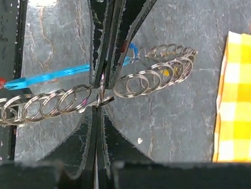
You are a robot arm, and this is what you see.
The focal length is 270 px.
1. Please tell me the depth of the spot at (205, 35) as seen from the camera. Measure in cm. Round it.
~36 cm
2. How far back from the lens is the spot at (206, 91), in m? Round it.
~0.37 m
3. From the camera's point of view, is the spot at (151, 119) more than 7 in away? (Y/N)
Y
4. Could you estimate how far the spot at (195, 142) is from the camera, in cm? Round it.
~37 cm
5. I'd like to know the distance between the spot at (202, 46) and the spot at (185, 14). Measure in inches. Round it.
~2 in
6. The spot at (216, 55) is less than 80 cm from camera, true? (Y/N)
Y
